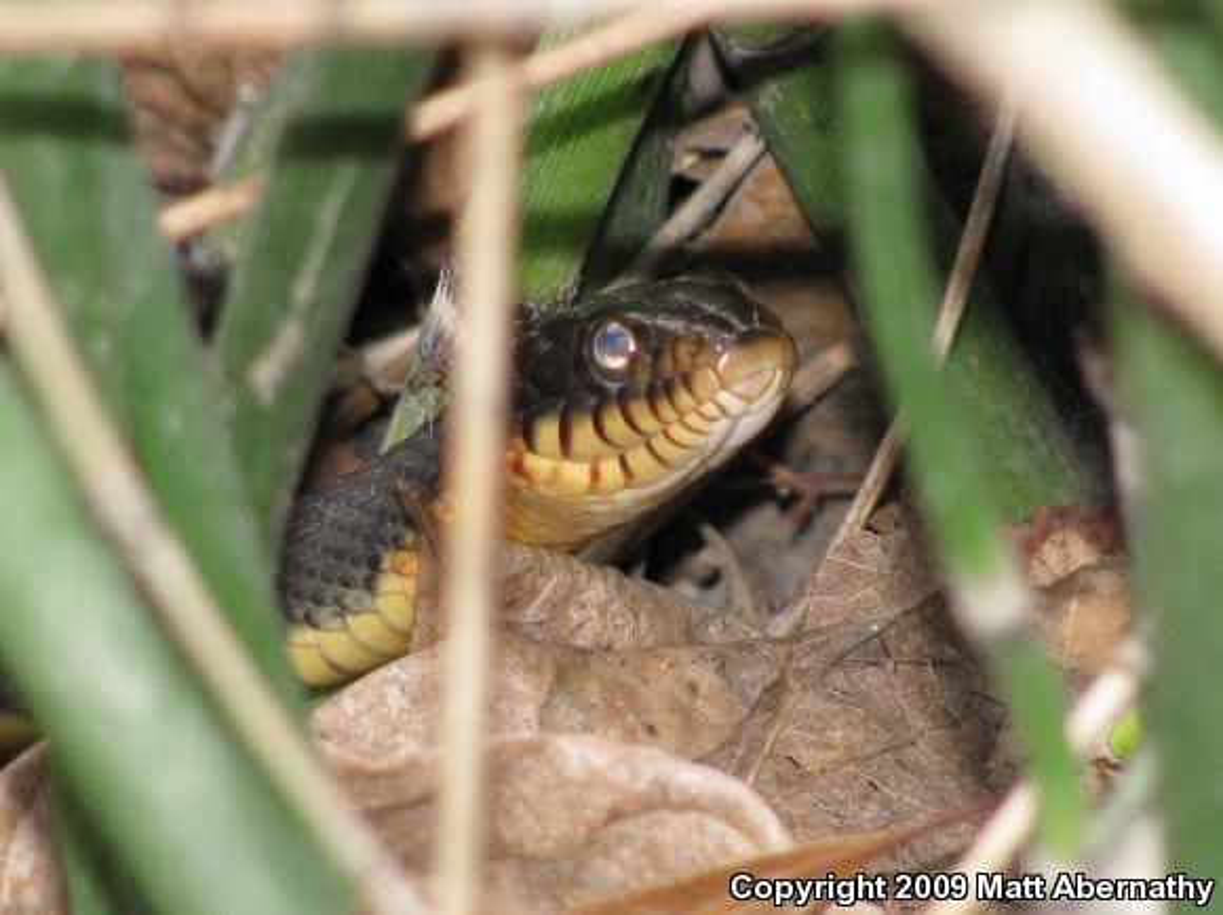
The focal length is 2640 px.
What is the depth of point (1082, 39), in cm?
17.6
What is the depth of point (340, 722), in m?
0.27
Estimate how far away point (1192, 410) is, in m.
0.19
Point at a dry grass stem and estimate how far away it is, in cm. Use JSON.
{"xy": [947, 306], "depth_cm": 28.5}
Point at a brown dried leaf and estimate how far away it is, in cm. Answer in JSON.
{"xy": [564, 694], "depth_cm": 27.9}
